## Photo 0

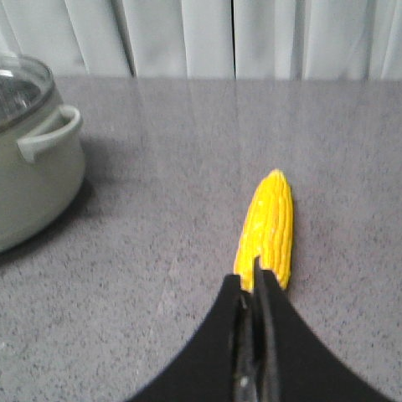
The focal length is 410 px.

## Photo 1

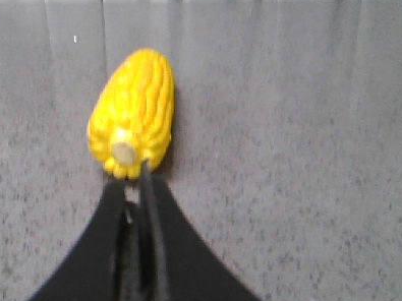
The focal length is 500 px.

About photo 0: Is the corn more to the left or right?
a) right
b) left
a
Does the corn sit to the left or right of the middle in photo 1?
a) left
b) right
a
